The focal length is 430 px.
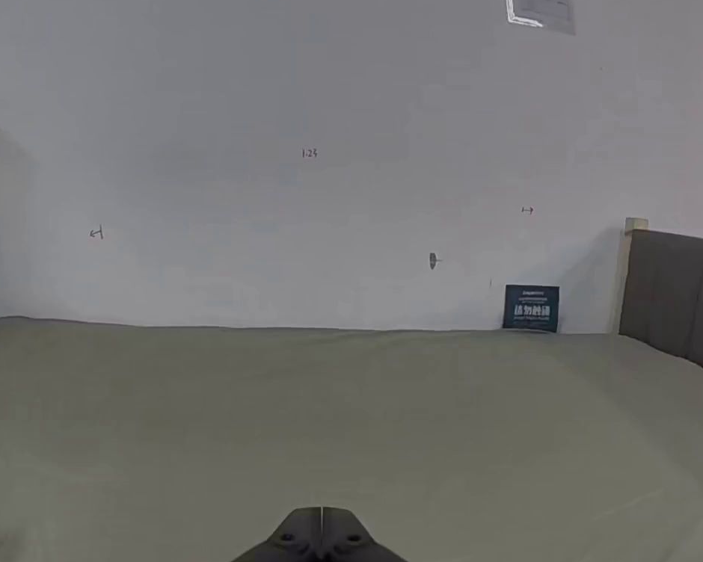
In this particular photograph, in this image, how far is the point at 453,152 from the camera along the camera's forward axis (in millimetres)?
1119

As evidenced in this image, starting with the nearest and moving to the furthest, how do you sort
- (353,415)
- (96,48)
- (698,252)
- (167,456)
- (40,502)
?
1. (40,502)
2. (167,456)
3. (353,415)
4. (698,252)
5. (96,48)

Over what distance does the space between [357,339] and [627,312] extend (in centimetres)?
78.5

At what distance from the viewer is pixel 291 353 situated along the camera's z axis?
0.915 meters

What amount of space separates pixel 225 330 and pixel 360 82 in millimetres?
762

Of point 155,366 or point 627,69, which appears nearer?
point 155,366

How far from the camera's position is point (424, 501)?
16.68 inches

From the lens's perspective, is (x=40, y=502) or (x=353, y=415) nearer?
(x=40, y=502)

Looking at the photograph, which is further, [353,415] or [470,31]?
[470,31]

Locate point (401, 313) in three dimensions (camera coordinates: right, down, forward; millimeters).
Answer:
(140, 90, 1186)

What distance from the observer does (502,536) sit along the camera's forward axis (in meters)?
0.363

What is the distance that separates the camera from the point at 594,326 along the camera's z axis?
3.957 feet

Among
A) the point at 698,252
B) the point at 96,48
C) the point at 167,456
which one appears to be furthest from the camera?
the point at 96,48

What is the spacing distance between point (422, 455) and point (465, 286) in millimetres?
733

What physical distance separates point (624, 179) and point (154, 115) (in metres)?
1.407

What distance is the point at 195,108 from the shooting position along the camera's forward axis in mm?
1074

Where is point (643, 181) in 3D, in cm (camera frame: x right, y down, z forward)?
(92.8, -33.8, 113.7)

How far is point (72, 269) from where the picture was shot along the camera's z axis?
1.135 m

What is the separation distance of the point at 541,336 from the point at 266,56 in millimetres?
1069

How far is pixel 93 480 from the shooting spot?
406 millimetres

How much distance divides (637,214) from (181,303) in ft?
4.679

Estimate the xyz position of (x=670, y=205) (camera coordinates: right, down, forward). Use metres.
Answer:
(1.054, -0.277, 1.149)

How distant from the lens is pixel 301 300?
117.0 centimetres
